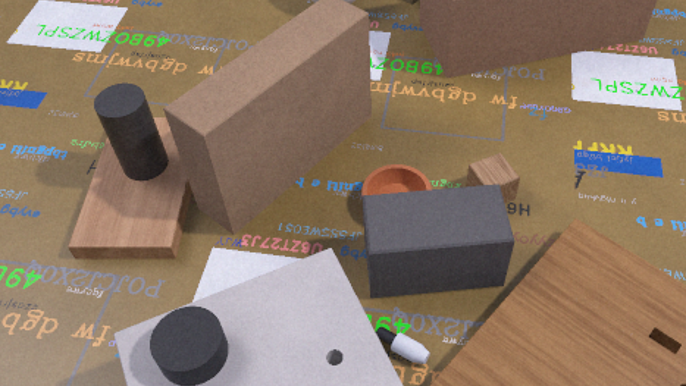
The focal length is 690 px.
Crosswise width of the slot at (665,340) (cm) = 0.9
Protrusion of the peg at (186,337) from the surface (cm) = 1.9
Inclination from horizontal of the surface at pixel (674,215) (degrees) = 0
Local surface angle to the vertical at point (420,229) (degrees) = 90
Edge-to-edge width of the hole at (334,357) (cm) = 0.9
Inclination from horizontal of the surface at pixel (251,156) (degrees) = 90
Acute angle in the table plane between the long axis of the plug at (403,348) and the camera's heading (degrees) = 52
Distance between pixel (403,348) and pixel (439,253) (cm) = 6.6
